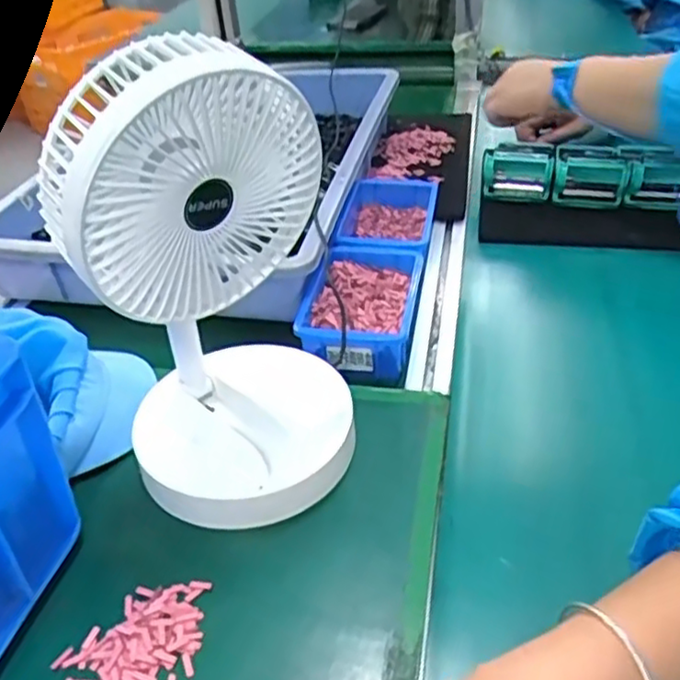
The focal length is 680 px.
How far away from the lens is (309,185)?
16.87 inches

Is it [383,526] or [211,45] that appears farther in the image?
[383,526]

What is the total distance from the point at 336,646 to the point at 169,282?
23.0 centimetres

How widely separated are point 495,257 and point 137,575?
0.509 metres

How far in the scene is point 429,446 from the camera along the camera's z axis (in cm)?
50.6

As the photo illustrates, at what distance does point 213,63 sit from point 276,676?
0.325 meters

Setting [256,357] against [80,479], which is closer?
[80,479]

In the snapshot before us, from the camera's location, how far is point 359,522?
0.450 metres

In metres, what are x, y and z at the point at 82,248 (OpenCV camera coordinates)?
(-0.130, -0.046, 0.345)

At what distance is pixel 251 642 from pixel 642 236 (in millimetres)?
590

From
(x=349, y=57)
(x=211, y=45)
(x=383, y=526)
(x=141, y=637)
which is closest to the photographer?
(x=211, y=45)

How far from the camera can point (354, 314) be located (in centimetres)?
61.6

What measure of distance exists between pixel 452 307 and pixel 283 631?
375 millimetres

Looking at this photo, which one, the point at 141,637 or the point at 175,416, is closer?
the point at 141,637

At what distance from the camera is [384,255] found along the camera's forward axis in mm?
665

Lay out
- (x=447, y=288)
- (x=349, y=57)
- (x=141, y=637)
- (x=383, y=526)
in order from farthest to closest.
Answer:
(x=349, y=57) → (x=447, y=288) → (x=383, y=526) → (x=141, y=637)

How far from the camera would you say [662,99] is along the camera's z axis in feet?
2.102

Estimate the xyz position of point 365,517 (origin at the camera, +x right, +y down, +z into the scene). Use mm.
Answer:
(17, 118, 453)

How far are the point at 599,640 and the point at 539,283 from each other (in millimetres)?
520

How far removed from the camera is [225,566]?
1.411 feet

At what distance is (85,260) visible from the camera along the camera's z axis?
34.9 centimetres

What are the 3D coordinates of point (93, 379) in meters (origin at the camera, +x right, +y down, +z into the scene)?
(-0.188, 0.030, 0.522)

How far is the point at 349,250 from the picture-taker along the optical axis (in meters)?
0.672
